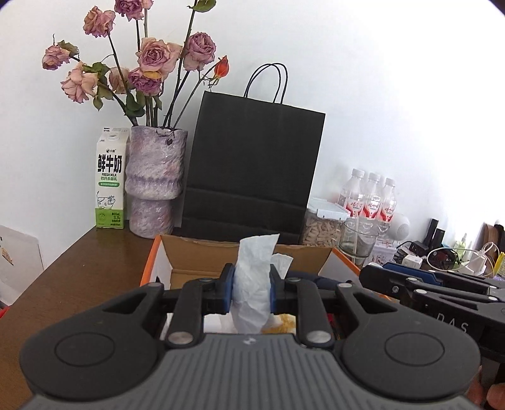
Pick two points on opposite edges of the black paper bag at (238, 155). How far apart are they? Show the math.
Actual size ≈ 25.1 cm
Edges: (192, 147), (313, 170)
Size in the image = √((313 - 192)² + (170 - 147)²) = 123 px
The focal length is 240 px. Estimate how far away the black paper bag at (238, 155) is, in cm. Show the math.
Distance = focal length · actual size / size in the image = 240 · 25.1 / 123 = 49.0 cm
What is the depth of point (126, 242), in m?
0.46
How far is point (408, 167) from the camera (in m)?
0.62
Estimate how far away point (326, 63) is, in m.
0.51
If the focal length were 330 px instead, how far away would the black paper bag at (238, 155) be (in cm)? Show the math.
Distance = focal length · actual size / size in the image = 330 · 25.1 / 123 = 67.3 cm
